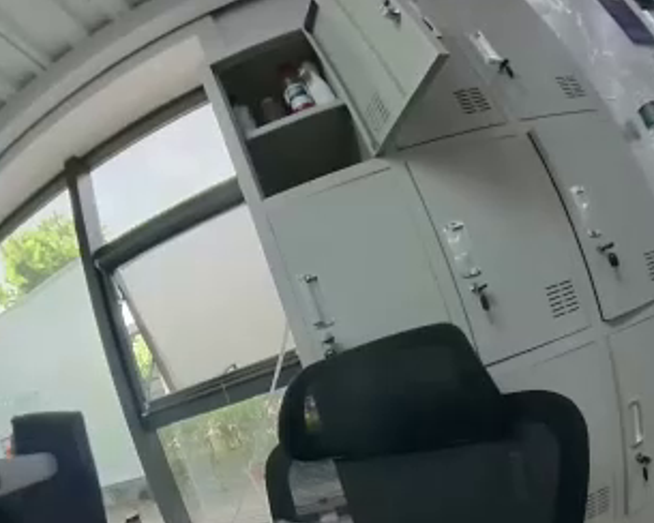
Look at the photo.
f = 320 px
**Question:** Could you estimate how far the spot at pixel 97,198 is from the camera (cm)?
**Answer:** approximately 164.6 cm

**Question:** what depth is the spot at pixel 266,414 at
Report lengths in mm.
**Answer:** approximately 1299 mm

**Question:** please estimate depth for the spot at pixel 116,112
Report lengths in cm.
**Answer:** approximately 157.1 cm

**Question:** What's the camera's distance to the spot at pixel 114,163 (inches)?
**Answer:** approximately 66.7 in

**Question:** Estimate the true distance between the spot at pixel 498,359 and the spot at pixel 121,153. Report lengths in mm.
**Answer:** approximately 2044 mm

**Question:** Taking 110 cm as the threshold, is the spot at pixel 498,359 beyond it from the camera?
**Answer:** nope

